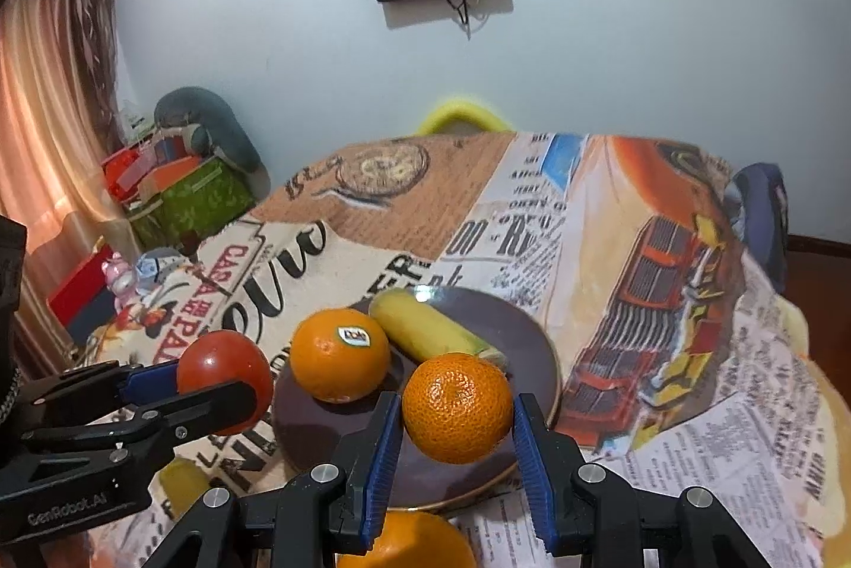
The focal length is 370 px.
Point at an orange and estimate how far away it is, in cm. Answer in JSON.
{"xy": [456, 400], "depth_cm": 10.7}
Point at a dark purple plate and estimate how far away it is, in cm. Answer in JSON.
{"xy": [308, 426], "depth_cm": 22.1}
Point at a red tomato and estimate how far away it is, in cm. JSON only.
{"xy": [219, 357], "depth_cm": 13.4}
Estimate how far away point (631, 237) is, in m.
0.30
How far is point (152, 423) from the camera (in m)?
0.09
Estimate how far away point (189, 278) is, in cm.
36.9
